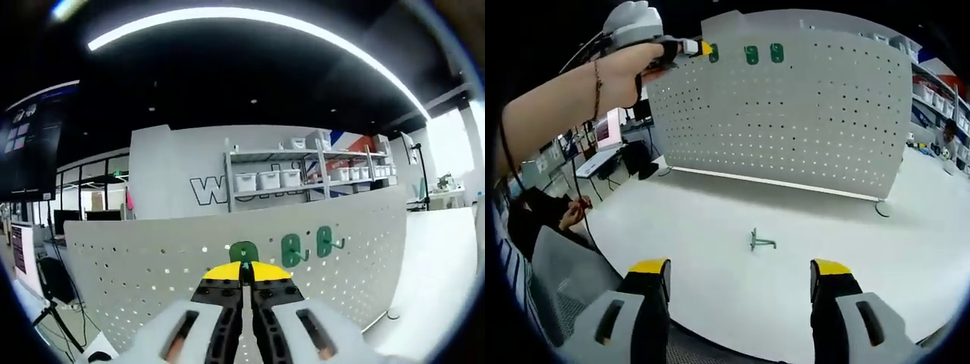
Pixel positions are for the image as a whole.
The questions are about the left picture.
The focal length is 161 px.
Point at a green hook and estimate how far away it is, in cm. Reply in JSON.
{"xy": [243, 253], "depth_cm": 12.2}
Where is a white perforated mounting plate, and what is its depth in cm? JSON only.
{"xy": [151, 265], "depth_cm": 15.6}
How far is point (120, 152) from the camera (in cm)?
277.8
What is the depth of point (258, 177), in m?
2.297
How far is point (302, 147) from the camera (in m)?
2.534
